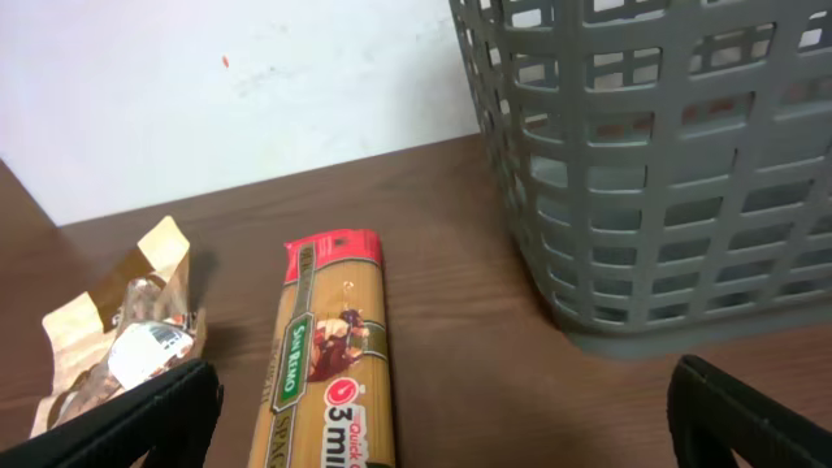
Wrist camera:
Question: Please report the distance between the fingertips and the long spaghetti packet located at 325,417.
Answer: Something like 0.164 m.

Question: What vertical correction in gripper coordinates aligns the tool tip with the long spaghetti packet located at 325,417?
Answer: It's 0.123 m down.

